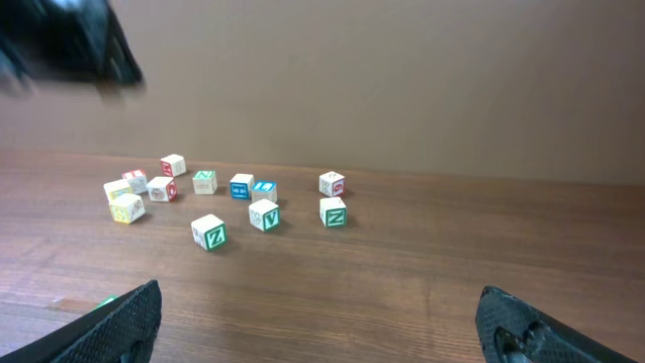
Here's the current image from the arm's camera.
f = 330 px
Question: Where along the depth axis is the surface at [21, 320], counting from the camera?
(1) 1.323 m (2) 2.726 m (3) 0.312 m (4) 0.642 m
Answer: (3)

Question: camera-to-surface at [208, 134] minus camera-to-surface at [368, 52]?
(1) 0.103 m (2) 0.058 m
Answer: (1)

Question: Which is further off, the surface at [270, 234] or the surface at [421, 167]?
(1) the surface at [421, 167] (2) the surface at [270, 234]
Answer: (1)

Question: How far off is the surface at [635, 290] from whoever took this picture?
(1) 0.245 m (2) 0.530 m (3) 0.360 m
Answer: (3)

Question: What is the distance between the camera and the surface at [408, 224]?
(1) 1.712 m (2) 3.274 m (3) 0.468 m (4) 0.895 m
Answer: (3)

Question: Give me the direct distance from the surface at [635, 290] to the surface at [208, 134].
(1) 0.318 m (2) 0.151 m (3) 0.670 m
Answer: (3)

